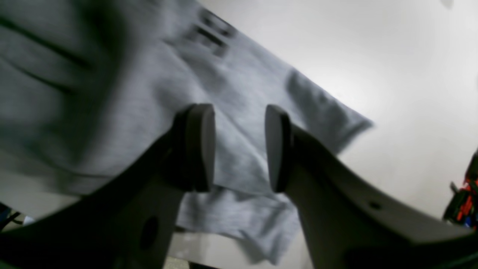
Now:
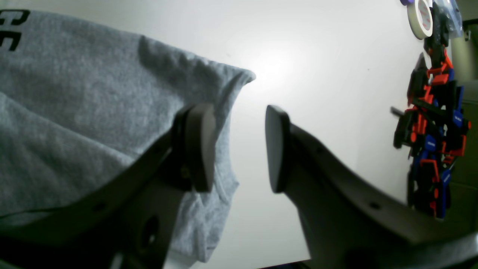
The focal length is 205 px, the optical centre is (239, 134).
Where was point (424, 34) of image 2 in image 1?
out of view
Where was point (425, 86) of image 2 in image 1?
out of view
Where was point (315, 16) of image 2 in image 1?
[409, 83]
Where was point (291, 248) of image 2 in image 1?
out of view
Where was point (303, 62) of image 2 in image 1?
[386, 121]
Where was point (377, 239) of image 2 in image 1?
on the gripper
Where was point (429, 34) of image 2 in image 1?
out of view
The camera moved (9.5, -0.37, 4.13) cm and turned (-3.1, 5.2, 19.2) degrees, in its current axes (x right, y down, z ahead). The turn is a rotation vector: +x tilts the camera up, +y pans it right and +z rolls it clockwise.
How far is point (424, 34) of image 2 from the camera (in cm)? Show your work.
Same point in image 1: out of view, so can't triangulate
Estimated depth ≈ 47.5 cm
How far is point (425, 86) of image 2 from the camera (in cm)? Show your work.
Same point in image 1: out of view, so can't triangulate
Estimated depth ≈ 47.2 cm
